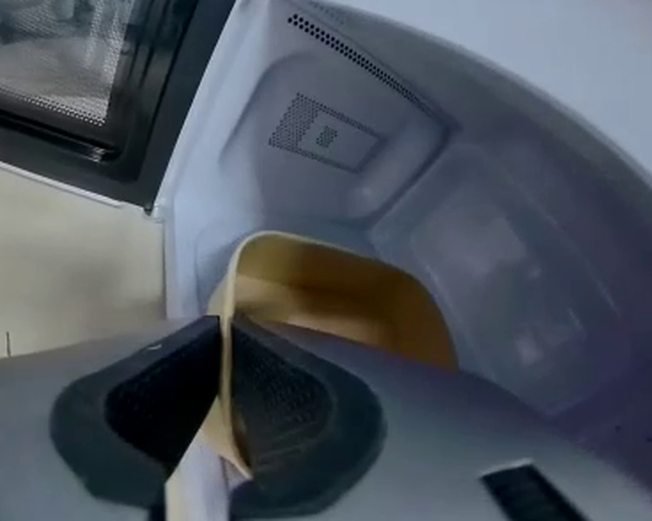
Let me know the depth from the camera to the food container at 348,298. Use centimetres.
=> 20.4 centimetres
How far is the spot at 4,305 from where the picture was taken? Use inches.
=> 4.0 inches
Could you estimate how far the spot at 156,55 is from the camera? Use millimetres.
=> 112 millimetres
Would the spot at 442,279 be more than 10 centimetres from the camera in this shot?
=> yes
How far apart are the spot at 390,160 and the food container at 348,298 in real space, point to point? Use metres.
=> 0.180 metres
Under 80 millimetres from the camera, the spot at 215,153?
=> no
